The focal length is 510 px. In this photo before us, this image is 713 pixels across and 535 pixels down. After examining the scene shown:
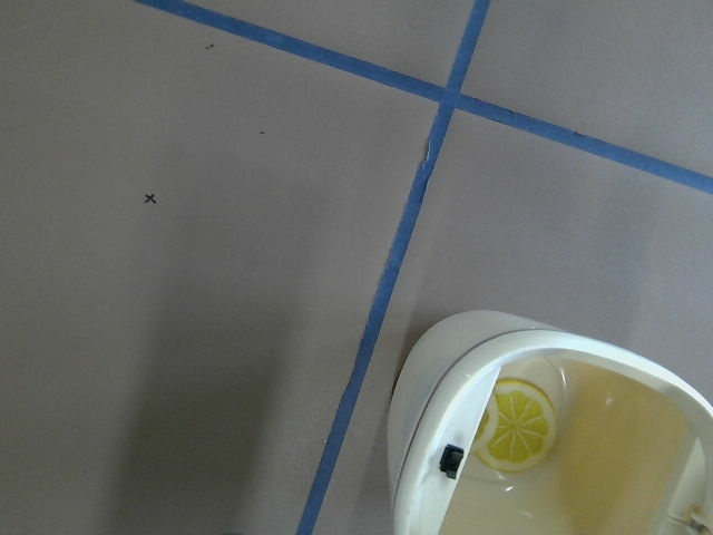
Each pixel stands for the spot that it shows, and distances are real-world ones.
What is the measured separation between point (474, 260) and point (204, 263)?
0.590 ft

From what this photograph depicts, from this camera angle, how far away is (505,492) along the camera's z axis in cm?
33.6

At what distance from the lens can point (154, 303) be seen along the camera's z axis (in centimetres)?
34.3

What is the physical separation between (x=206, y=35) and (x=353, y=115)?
0.110 m

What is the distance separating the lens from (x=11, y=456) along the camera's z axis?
345mm

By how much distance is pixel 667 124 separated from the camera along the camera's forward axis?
34.1cm

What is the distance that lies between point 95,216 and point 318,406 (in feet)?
0.638

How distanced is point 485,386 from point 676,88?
0.264m

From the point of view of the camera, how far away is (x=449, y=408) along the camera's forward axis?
0.678ft

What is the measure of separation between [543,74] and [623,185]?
9.2 centimetres

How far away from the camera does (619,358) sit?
214 mm

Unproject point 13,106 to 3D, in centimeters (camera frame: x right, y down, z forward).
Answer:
(-22.6, -10.5, 33.7)

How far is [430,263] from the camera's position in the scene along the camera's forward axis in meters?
0.344

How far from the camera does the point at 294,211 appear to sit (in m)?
0.341

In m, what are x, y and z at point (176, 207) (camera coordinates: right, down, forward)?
(-0.119, -0.038, 0.340)

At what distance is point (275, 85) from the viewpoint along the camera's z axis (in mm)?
338

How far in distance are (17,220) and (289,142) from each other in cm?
18.8

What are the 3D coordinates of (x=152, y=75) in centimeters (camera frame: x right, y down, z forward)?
(-13.4, -12.5, 33.7)
